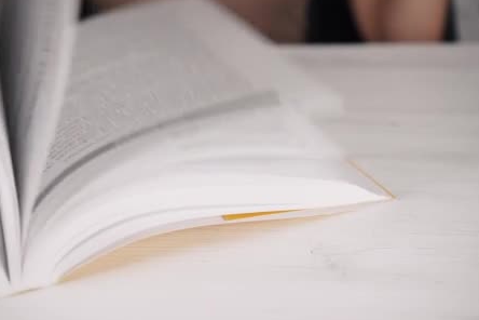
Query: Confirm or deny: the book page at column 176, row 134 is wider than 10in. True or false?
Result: false
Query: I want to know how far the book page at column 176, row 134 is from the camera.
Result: 36.1cm
